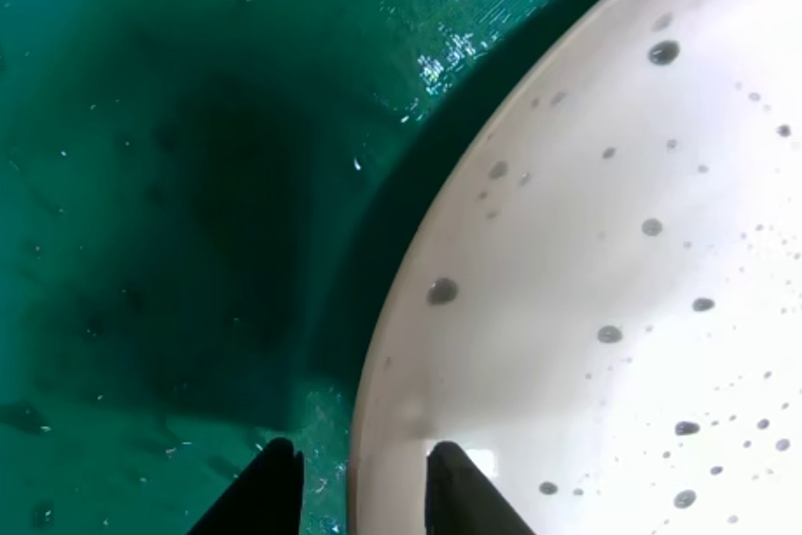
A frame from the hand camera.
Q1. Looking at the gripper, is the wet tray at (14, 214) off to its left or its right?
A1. Left.

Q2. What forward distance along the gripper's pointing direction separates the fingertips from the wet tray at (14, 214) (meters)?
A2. Approximately 0.016 meters.

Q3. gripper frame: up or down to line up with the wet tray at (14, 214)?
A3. Up.

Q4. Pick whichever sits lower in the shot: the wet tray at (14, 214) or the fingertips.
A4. The fingertips.

